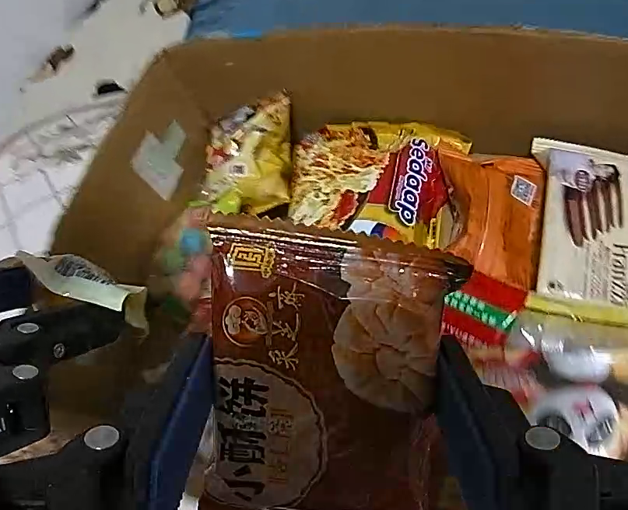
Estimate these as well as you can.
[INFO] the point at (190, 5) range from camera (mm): 1151
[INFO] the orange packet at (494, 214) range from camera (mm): 276
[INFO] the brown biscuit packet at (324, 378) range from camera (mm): 111
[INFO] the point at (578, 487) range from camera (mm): 64
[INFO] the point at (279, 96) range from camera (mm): 329
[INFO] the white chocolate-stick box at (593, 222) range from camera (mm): 255
